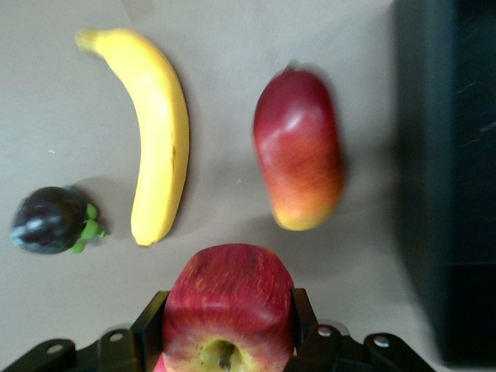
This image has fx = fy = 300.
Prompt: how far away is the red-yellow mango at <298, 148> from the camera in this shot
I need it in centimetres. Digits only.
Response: 19.9

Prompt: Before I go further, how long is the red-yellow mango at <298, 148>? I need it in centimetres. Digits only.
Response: 11.6

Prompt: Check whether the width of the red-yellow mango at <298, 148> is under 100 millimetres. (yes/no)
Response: Yes

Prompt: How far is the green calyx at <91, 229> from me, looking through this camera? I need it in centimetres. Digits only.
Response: 28.9

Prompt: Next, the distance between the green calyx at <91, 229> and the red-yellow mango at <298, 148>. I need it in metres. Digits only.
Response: 0.217

